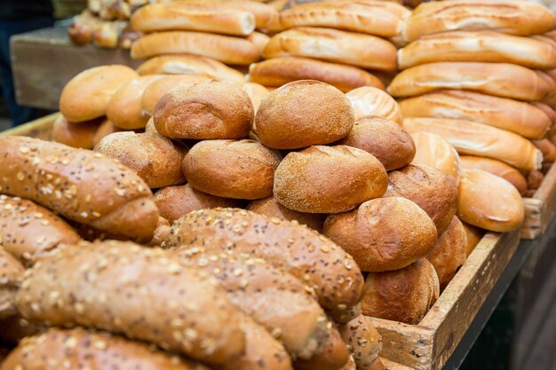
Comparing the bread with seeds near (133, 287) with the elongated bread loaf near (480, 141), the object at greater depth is the elongated bread loaf.
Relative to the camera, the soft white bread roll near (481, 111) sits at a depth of 140 cm.
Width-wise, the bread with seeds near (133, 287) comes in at 7 cm.
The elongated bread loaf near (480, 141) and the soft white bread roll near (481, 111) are 5 cm apart.
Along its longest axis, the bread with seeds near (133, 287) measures 18 cm.
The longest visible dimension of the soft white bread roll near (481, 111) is 21 cm.
